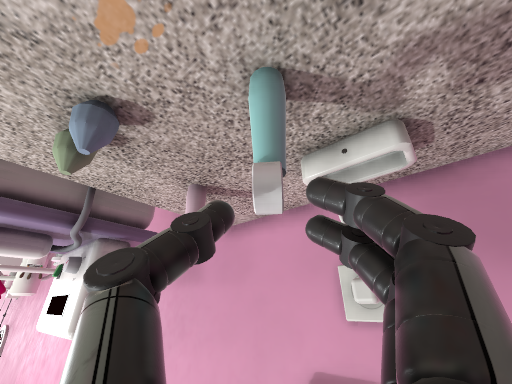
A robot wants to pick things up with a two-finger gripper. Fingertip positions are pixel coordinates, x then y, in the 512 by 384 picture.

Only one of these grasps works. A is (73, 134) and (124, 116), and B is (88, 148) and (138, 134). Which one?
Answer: A

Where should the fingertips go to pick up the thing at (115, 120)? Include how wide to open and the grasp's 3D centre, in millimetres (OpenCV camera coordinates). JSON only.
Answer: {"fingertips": [[60, 114], [123, 130]], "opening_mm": 53, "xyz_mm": [-161, -68, 224]}

